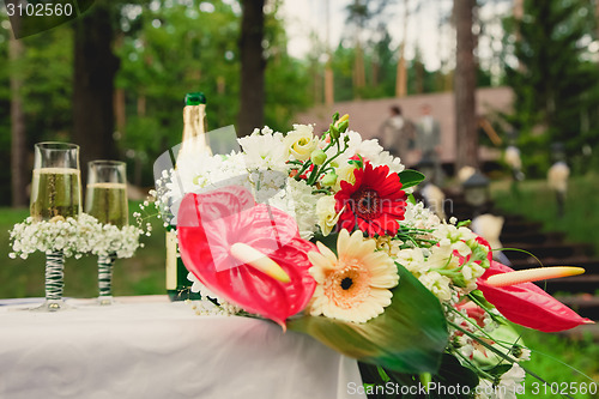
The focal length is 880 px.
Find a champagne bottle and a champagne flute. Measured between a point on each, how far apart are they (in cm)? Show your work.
Champagne bottle: pixel (186, 150), depth ≈ 129.9 cm
Champagne flute: pixel (55, 206), depth ≈ 116.1 cm
Offset across the image ≈ 17.5 cm
Depth offset = 129.9 - 116.1 = 13.8 cm
Total distance = sqrt(offset across the image^2 + depth offset^2) = sqrt(17.5^2 + 13.8^2) = 22.3 cm
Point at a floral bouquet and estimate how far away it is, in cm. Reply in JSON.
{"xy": [356, 263], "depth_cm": 98.2}
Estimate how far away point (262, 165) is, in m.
1.06
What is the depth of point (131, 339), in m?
0.96
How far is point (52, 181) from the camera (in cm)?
116.0
